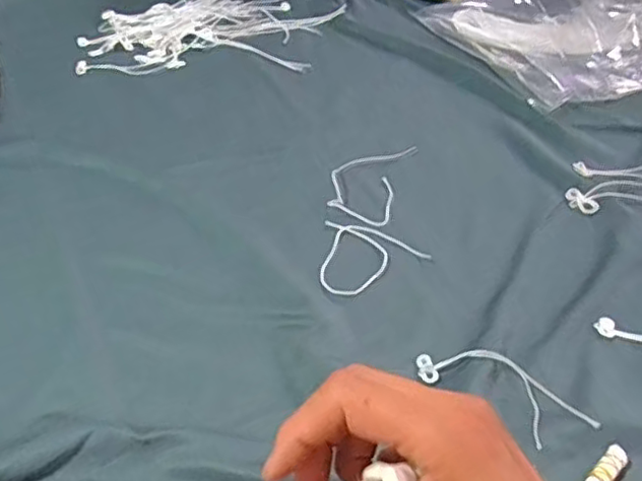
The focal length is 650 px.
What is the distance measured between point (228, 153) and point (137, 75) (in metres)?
0.222

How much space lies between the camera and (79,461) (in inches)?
16.05

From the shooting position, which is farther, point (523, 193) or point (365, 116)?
point (365, 116)

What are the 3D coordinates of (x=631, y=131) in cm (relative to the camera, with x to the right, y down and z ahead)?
(36.1, -12.7, 75.0)

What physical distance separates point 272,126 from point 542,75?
1.155 ft

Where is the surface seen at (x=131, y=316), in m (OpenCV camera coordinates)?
(-0.151, 0.060, 0.515)

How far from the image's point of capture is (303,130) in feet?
2.416

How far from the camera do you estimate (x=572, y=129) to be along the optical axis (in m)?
0.752

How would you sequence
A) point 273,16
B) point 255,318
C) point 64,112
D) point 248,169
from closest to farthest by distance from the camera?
point 255,318 → point 248,169 → point 64,112 → point 273,16

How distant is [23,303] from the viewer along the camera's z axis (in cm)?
51.4

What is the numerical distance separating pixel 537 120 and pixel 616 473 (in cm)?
46.4

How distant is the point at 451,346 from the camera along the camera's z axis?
0.486 meters

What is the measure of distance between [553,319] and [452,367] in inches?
4.21

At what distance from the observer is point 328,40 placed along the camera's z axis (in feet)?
3.017

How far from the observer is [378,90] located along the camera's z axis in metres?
0.818

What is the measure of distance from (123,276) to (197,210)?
0.096 meters

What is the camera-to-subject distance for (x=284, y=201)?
0.620 meters

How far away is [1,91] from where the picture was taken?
2.558ft

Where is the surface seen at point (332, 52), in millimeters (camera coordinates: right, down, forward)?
(16, -261, 894)

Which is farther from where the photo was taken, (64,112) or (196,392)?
(64,112)

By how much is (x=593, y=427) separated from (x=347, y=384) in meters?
0.257

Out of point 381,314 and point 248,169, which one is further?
point 248,169

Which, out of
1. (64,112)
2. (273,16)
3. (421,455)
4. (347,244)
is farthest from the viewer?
(273,16)
